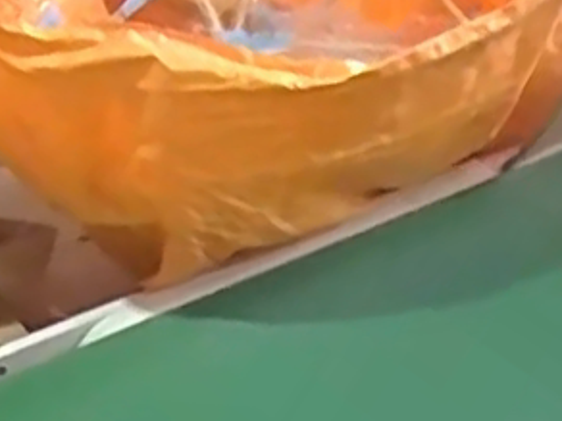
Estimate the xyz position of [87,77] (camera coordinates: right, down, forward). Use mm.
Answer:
(-99, -68, 581)

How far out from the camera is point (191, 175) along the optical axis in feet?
2.05

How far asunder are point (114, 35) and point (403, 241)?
235mm

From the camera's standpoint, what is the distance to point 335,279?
69.1cm

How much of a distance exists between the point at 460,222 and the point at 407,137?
8.4cm

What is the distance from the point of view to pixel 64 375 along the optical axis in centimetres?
63.7

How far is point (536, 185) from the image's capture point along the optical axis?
742 millimetres

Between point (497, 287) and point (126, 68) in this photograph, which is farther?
point (497, 287)

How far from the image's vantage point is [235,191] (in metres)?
0.64

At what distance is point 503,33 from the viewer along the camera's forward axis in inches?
24.53

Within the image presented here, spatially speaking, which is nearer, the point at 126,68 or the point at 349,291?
the point at 126,68

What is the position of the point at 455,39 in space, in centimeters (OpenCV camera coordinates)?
(9.5, -9.3, 60.6)

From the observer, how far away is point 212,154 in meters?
0.61

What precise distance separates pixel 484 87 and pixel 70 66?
247mm

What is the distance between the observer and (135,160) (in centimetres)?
61.0

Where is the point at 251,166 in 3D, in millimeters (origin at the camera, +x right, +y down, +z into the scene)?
(-16, -25, 626)

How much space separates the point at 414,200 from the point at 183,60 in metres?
0.23

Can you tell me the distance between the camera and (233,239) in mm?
666

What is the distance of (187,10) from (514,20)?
1.064ft

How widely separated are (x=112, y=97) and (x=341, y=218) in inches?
7.73

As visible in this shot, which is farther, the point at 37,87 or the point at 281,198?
the point at 281,198
